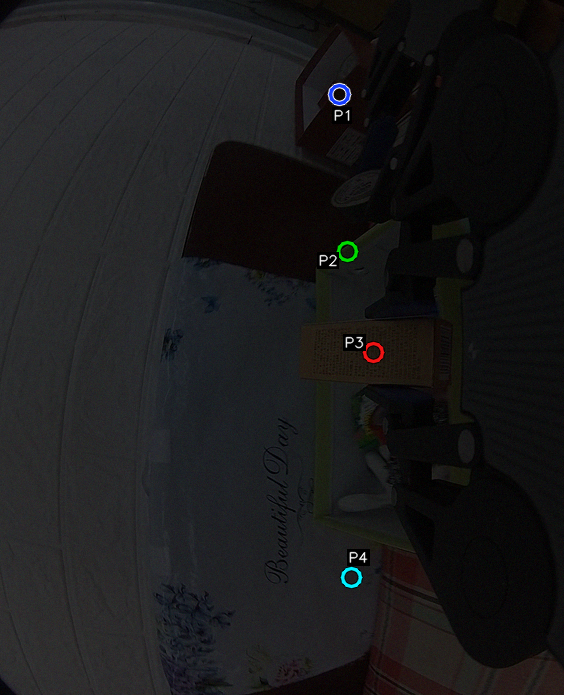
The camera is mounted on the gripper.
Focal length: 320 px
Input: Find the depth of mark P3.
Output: 13.9 centimeters
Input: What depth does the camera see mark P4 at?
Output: 29.7 centimeters
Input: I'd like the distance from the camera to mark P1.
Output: 34.0 centimeters
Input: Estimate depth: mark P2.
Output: 32.0 centimeters
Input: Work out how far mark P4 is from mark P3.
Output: 30.1 centimeters
